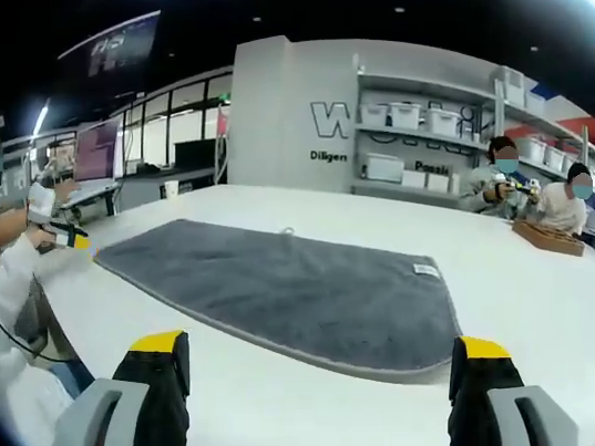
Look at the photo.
<question>Give me the range from the camera to the spot at pixel (x=334, y=91). Measure in cm. Reply in plain English.</question>
<answer>About 254.9 cm from the camera.</answer>
<question>Estimate the distance from the camera to the small white label located at (x=426, y=271). Measure in cm. Reply in plain English.</question>
<answer>The camera is 38.6 cm from the small white label located at (x=426, y=271).</answer>
<question>Which sits further from the lens, the spot at pixel (x=145, y=328) or the towel located at (x=279, y=289)? Reply in plain English.</question>
<answer>The towel located at (x=279, y=289), it's more distant.</answer>
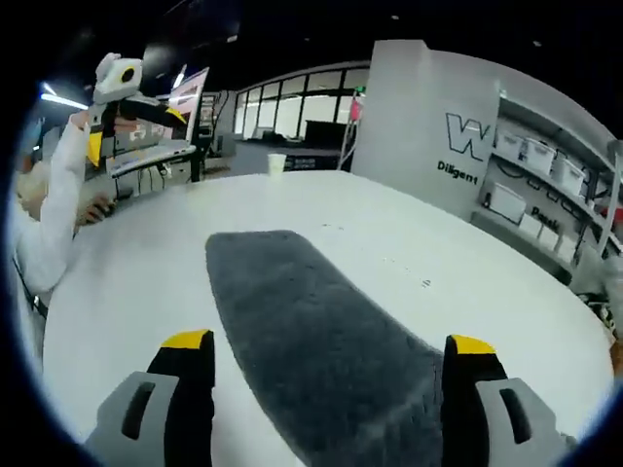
<question>Give me the range from the camera to the spot at pixel (x=313, y=373). Measure in cm. Reply in plain English.</question>
<answer>About 15.4 cm from the camera.</answer>
<question>Estimate the distance from the camera to the towel located at (x=311, y=341). Measure in cm. Reply in plain English.</question>
<answer>The camera is 18.5 cm from the towel located at (x=311, y=341).</answer>
<question>Which sits further from the lens, the table located at (x=468, y=253) or the paper cup located at (x=277, y=163)? Reply in plain English.</question>
<answer>The paper cup, it's more distant.</answer>
